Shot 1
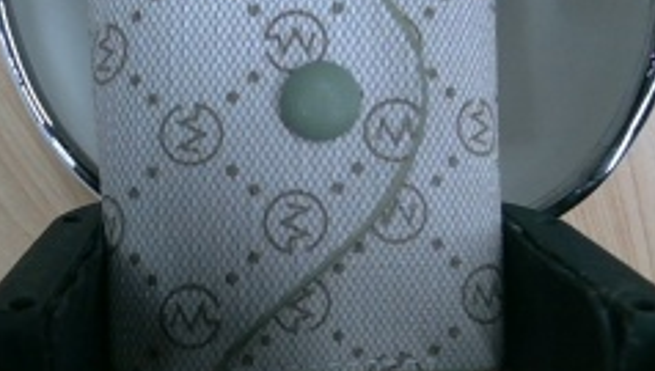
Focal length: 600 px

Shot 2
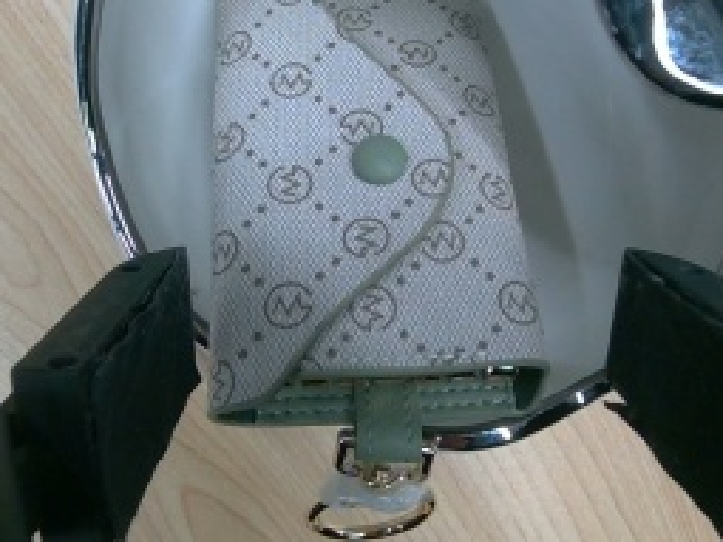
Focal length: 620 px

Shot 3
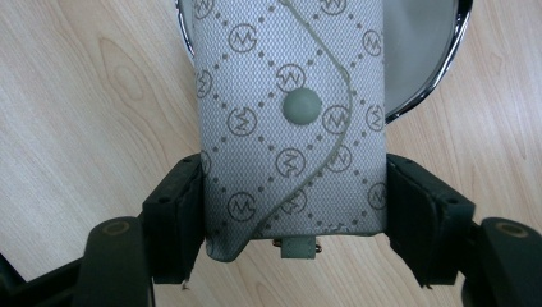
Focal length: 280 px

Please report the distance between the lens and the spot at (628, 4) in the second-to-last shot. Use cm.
Roughly 8.4 cm.
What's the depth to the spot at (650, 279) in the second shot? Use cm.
Estimated at 8.5 cm.
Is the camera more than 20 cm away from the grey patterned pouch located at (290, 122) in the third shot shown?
No
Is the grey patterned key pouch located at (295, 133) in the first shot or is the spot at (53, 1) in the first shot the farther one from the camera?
The spot at (53, 1) in the first shot sits farther back.
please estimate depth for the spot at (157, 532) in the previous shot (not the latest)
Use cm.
It's roughly 20.3 cm from the lens.
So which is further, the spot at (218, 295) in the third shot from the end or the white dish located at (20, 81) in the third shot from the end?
The white dish located at (20, 81) in the third shot from the end is deeper.
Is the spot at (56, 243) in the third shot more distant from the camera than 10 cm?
Yes
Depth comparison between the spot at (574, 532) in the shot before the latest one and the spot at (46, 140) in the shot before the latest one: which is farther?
It would be the spot at (574, 532) in the shot before the latest one.
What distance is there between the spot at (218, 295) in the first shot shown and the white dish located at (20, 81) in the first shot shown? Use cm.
Somewhere around 6.5 cm.
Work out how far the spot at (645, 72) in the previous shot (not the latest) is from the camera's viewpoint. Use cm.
It's roughly 8.6 cm from the lens.
